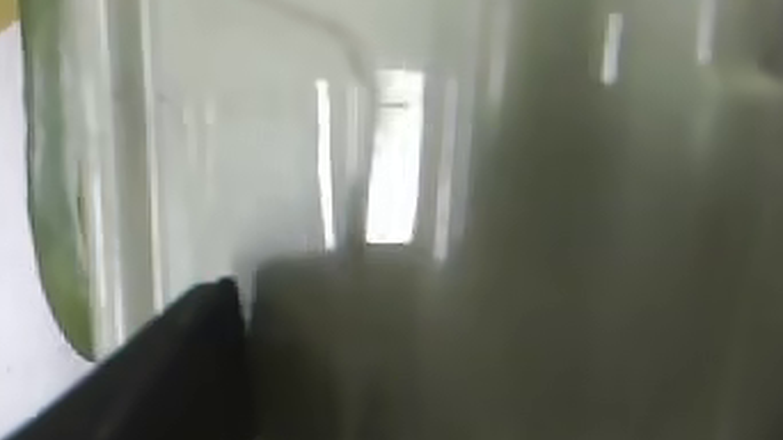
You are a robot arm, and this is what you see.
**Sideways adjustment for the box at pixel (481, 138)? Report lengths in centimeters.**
0.5 left

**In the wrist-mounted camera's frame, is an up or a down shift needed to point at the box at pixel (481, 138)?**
up

